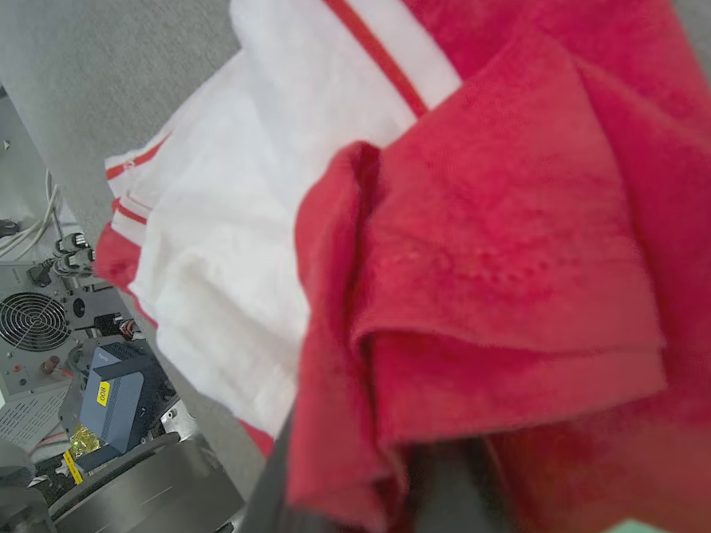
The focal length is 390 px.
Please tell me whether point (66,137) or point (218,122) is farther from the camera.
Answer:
Point (66,137).
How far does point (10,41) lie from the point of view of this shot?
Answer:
7.6 in.
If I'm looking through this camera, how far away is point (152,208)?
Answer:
5.8 in.
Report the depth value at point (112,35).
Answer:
6.0 in.
